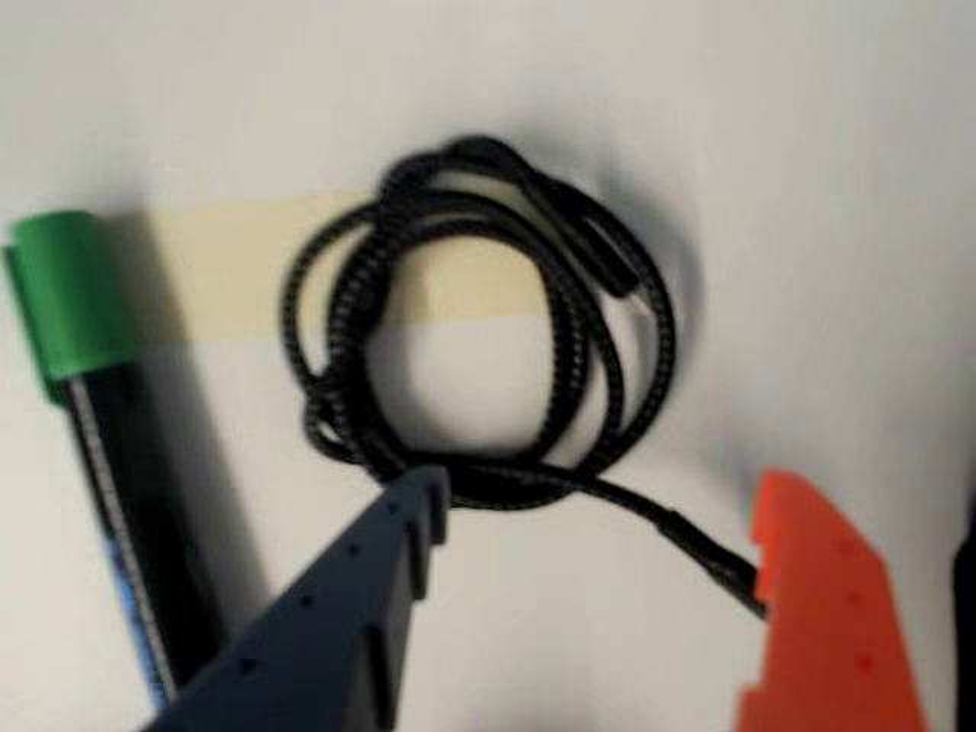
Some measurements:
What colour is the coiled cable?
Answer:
Mostly black
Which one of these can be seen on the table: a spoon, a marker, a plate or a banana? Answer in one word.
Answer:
Marker
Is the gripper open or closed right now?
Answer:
The gripper is open, with a wide gap between its two fingers.
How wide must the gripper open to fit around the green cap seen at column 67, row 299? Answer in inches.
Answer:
0.7
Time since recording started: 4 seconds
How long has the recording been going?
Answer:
The recording has been going for 4 seconds.
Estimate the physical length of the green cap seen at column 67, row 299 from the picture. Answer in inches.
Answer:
1.3
